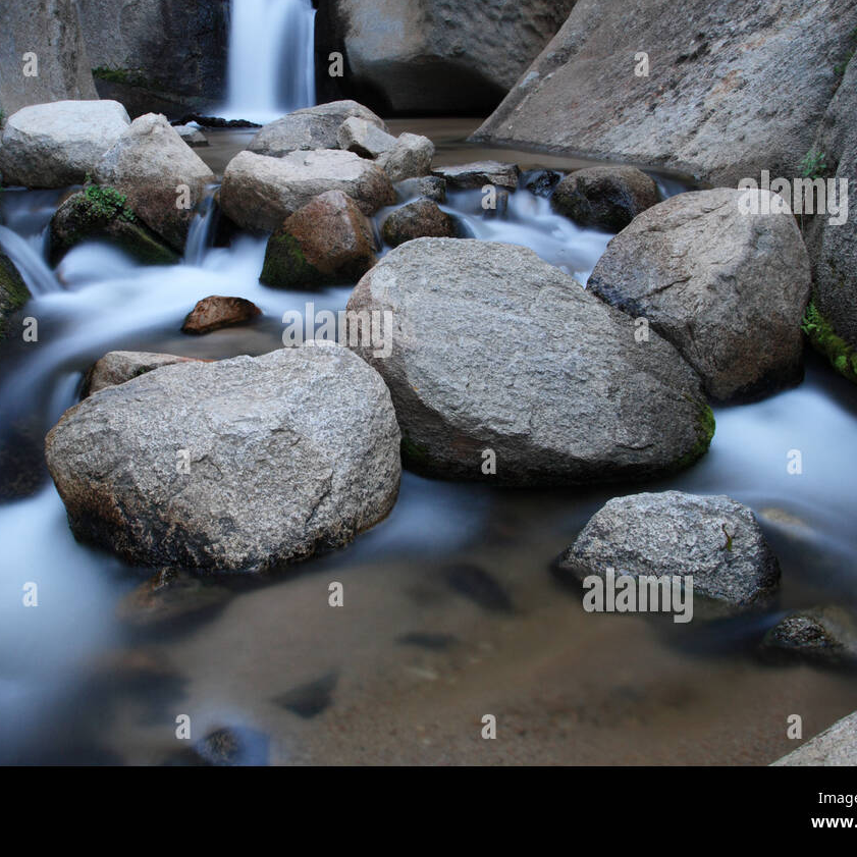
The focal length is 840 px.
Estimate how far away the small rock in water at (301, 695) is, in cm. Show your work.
Edge pixels: (273, 702), (337, 675)
Actual size ≈ 26.7 cm
Size in the image = √((337 − 273)² + (702 − 675)²) = 69 px
Depth = focal length × actual size / size in the image = 840 × 26.7 / 69 = 325.0 cm
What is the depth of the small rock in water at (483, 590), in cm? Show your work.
Edge pixels: (445, 567), (514, 608)
Actual size ≈ 37.3 cm
Size in the image = √((514 − 445)² + (608 − 567)²) = 80 px
Depth = focal length × actual size / size in the image = 840 × 37.3 / 80 = 391.6 cm
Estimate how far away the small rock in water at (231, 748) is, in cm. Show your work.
Edge pixels: (194, 746), (268, 745)
Actual size ≈ 26.9 cm
Size in the image = √((268 − 194)² + (746 − 745)²) = 74 px
Depth = focal length × actual size / size in the image = 840 × 26.9 / 74 = 305.4 cm
